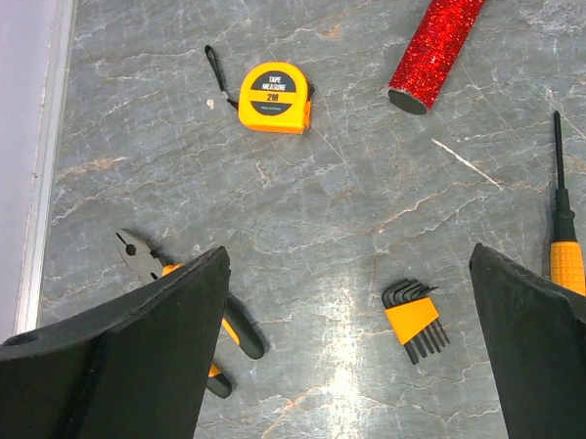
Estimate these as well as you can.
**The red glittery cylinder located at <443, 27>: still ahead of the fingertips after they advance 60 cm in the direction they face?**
No

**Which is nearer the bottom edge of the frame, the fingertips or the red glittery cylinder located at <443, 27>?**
The fingertips

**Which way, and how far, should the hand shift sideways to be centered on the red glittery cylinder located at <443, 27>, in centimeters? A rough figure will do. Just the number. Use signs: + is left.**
-7

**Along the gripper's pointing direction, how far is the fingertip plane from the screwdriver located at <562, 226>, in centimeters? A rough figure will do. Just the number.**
11

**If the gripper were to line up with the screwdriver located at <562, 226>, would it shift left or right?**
right

